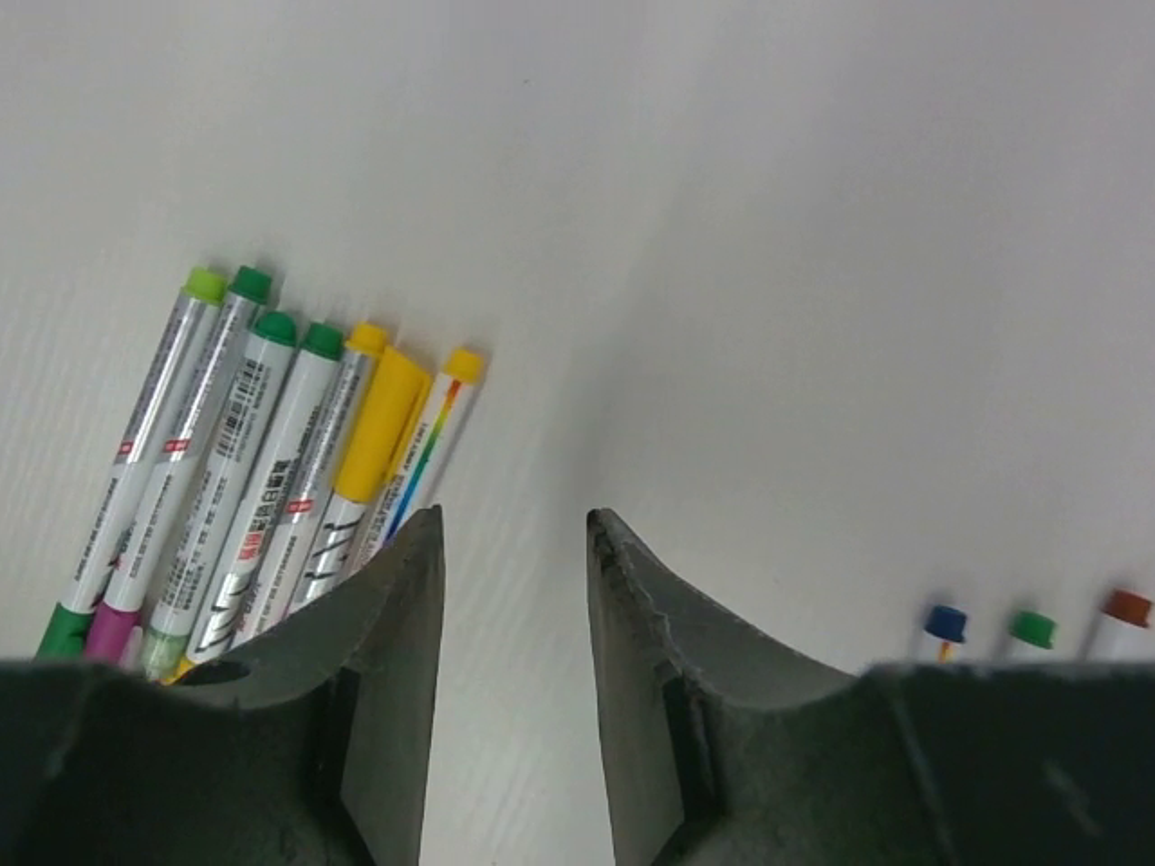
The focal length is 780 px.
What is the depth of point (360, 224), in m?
0.209
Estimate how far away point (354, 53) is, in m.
0.205
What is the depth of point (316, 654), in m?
0.079
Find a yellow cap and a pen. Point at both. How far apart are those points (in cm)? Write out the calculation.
Yellow cap: at (401, 379), depth ~ 20.5 cm
Pen: at (199, 298), depth ~ 20.2 cm
Offset across the image ~ 5.6 cm
Depth offset = 20.5 - 20.2 = 0.3 cm
Straight-line distance = sqrt(offset across the image**2 + depth offset**2) = sqrt(5.6**2 + 0.3**2) = 5.6 cm
